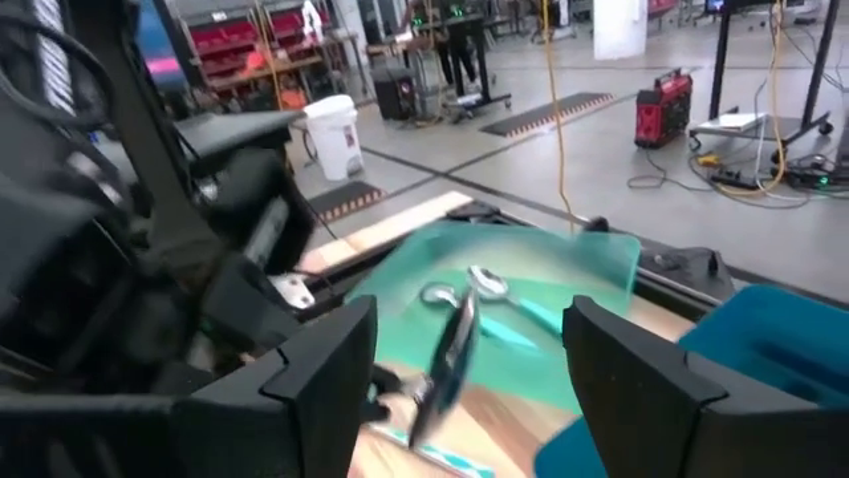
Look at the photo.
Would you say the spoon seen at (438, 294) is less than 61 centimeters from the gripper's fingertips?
Yes
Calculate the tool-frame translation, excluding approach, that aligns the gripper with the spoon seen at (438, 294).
0.2 centimeters left, 18.4 centimeters down
